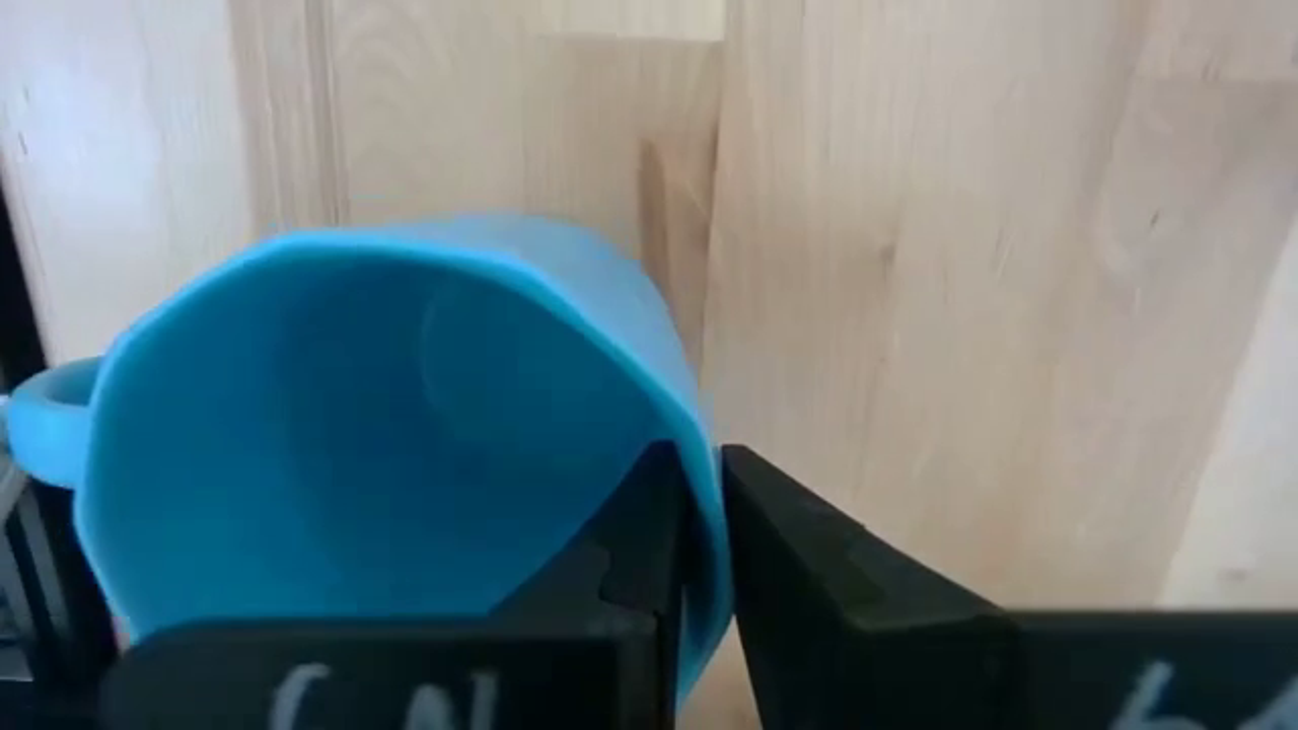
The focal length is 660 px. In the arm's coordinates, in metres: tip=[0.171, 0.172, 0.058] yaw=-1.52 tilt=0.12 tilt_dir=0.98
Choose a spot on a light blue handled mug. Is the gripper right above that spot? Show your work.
Light blue handled mug: at (386, 447)
Spot straight below the gripper: (711, 361)
Offset right in the image ≈ -0.070 m
Offset up in the image ≈ -0.008 m
Image right, in the arm's axes = (cos(yaw), sin(yaw)) = (cos(-1.52), sin(-1.52)) = (0.051, -0.999)
Image up, in the arm's axes = (-sin(yaw), cos(yaw)) = (0.999, 0.051)
Move = offset right * image right + offset up * image up = -0.070 * (0.051, -0.999) + (-0.008) * (0.999, 0.051) = (-0.012, 0.070) m
Goal = tip + move = (0.171, 0.172) + (-0.012, 0.070) = (0.159, 0.242) m
Length of the move = sqrt((-0.012)^2 + 0.070^2) = 0.071 m
Lined up (within 0.02 m)? 0.071 >= 0.02, so no
